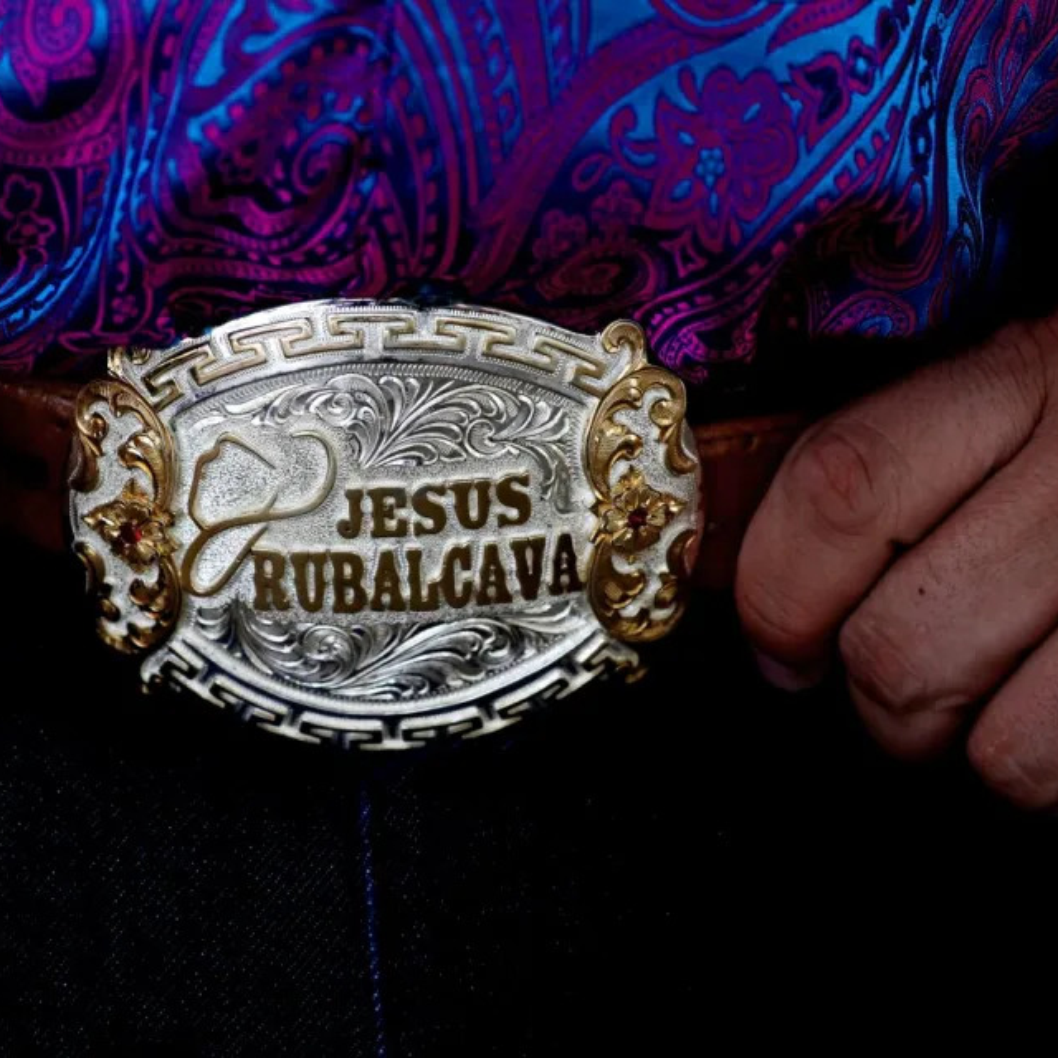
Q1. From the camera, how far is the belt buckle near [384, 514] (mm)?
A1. 302

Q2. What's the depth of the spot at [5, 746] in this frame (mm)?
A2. 330

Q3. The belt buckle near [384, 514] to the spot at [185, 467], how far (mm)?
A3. 35

